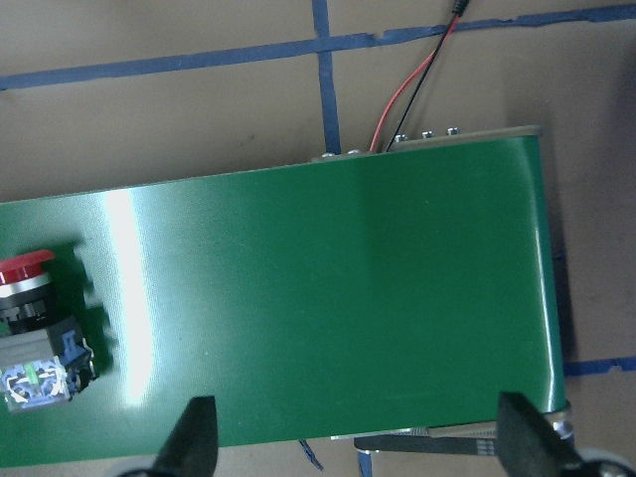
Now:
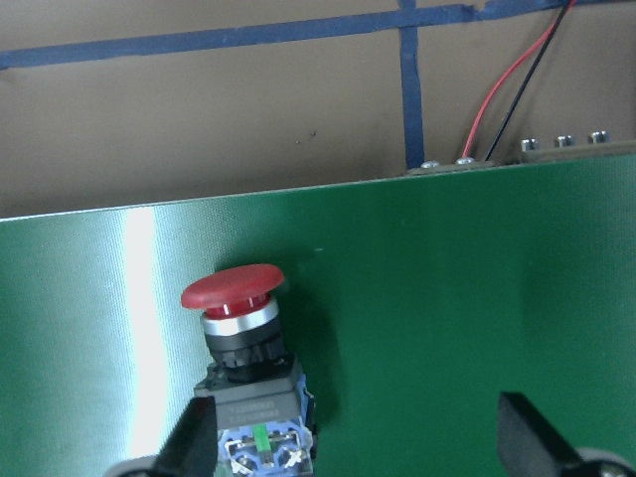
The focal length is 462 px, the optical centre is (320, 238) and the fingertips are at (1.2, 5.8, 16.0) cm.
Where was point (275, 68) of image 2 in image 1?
[220, 85]
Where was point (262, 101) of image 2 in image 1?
[211, 112]
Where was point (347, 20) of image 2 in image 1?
[276, 47]
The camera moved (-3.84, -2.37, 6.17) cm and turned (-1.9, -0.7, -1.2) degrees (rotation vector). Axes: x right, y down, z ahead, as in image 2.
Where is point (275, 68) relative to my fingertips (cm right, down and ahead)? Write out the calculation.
Match in image 1: (220, 85)
Lens distortion: small
Without the rotation = (220, 85) rotated by (1.9, 0.7, 1.2) degrees = (228, 66)
Disparity in x = 228 - 275 = -47 px
Pixels from centre = 228 - 320 = -92 px
Depth = (focal length * move right - pixels from centre * move ahead) / disparity = (462 * (-3.84) - (-92) * 6.17) / (-47) = (-1774.08 - (-567.64)) / (-47) = -1206.44 / (-47) = 25.7 cm
Right of the camera = (x - centre x) * depth / focal length = (275 - 320) * 25.7 / 462 = -2.5 cm
Down from the camera = (y - centre y) * depth / focal length = (68 - 238) * 25.7 / 462 = -9.5 cm
Offset = (right, down, depth) - fingertips = (-2.5, -9.5, 25.7) - (1.2, 5.8, 16.0) = (-3.7, -15.3, 9.7) cm
Between the fingers? no
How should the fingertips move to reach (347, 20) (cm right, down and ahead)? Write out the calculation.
Match in image 1: (276, 47)
Lens distortion: small
Without the rotation = (276, 47) rotated by (1.9, 0.7, 1.2) degrees = (285, 28)
Disparity in x = 285 - 347 = -62 px
Pixels from centre = 285 - 320 = -35 px
Depth = (focal length * move right - pixels from centre * move ahead) / disparity = (462 * (-3.84) - (-35) * 6.17) / (-62) = (-1774.08 - (-215.95)) / (-62) = -1558.13 / (-62) = 25.1 cm
Right of the camera = (x - centre x) * depth / focal length = (347 - 320) * 25.1 / 462 = 1.5 cm
Down from the camera = (y - centre y) * depth / focal length = (20 - 238) * 25.1 / 462 = -11.8 cm
Offset = (right, down, depth) - fingertips = (1.5, -11.8, 25.1) - (1.2, 5.8, 16.0) = (0.3, -17.6, 9.1) cm
Between the fingers? no
